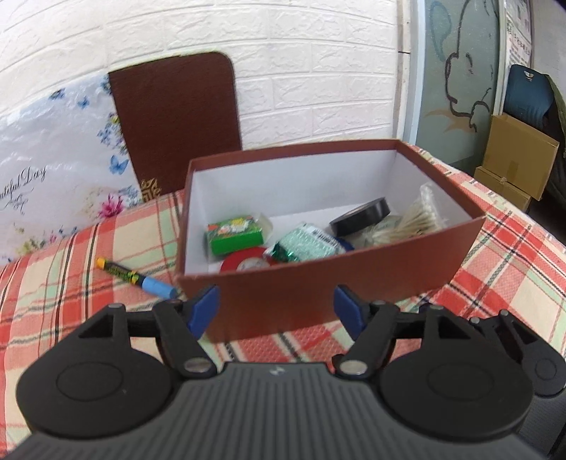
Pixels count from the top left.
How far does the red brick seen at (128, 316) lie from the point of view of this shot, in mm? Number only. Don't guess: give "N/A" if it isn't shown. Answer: N/A
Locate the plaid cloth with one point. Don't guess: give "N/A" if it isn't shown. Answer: (71, 276)
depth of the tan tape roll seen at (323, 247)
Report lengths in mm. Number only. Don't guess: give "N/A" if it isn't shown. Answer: N/A
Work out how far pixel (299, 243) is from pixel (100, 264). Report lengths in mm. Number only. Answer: 249
